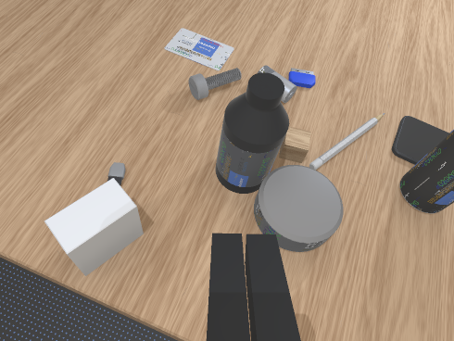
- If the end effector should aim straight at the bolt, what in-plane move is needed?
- left by 1.9 centimeters, up by 1.4 centimeters
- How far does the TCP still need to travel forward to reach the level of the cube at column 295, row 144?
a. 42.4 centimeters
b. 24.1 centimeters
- b
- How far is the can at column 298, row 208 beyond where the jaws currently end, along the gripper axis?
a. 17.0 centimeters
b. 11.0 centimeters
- a
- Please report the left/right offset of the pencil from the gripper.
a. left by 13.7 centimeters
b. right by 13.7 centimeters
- b
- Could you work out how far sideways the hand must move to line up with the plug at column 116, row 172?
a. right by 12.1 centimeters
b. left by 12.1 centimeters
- b
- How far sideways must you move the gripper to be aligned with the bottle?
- right by 1.6 centimeters
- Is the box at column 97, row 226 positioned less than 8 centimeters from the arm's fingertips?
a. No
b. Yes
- a
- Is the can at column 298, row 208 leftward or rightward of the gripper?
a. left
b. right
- b
